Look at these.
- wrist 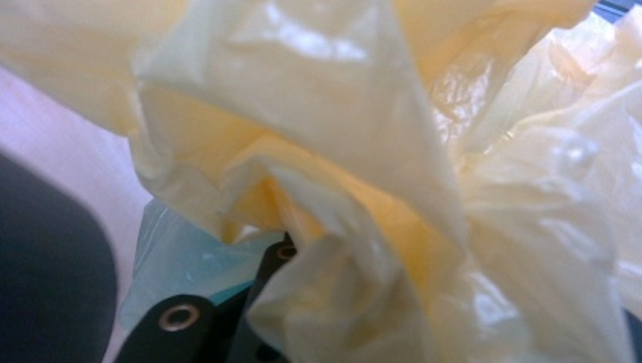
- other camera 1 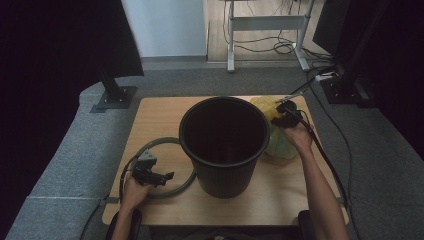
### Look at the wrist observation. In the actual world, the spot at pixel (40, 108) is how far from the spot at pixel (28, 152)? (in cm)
4.0 cm

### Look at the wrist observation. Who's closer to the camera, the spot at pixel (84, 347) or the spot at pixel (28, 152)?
the spot at pixel (84, 347)

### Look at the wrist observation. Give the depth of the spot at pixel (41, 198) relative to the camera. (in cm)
22.7 cm

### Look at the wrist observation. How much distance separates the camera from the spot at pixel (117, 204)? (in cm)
23.2 cm

